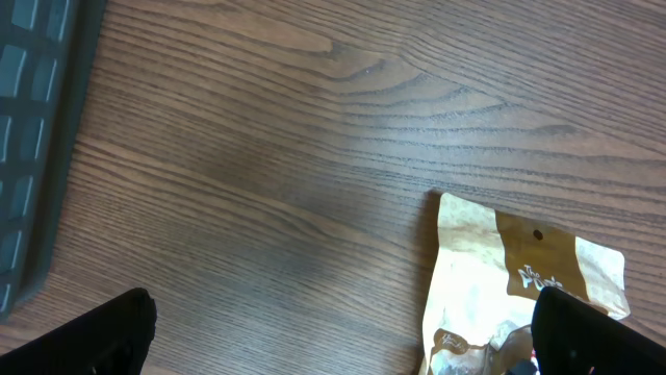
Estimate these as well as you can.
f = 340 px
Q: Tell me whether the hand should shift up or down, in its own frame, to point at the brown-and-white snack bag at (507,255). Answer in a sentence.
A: To aim directly at the brown-and-white snack bag at (507,255), the end effector must shift, in its own frame, down.
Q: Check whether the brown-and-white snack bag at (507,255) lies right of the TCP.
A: yes
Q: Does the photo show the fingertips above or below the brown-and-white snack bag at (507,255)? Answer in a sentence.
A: The fingertips appear below the brown-and-white snack bag at (507,255) in the photo.
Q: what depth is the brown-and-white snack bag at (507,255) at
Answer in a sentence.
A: The brown-and-white snack bag at (507,255) lies at roughly 8.8 inches from the camera.
